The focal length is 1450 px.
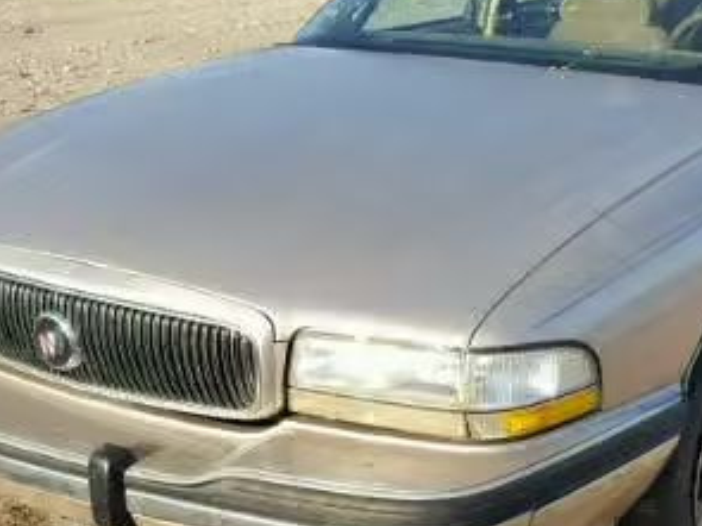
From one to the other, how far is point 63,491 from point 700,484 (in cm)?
139

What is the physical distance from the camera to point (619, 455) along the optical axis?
2.76m

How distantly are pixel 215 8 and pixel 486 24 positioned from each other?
1013 cm

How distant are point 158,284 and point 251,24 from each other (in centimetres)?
1015

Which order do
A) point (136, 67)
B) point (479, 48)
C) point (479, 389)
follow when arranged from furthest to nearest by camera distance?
point (136, 67) → point (479, 48) → point (479, 389)

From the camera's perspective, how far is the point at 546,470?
8.65 ft

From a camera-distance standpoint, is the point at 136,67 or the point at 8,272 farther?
the point at 136,67

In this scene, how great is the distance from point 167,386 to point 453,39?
5.81 ft

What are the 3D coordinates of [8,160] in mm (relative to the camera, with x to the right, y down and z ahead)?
(-811, -244, 3512)

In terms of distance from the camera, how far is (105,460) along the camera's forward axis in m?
2.78

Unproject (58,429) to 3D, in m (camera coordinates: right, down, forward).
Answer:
(-0.58, 0.33, 2.94)

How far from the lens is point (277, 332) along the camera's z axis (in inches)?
106

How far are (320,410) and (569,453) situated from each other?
18.5 inches

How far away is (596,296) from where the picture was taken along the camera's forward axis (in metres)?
2.70

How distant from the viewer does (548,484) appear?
2.64 meters

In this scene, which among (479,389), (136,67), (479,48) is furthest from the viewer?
(136,67)

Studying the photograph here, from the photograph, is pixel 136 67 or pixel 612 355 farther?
pixel 136 67

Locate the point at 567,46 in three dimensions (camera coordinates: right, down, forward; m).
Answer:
(0.61, -0.61, 4.04)

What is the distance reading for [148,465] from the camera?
2784 mm

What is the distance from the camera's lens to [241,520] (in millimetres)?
2667

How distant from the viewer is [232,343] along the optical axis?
2762mm

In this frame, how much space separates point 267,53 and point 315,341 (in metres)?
1.88
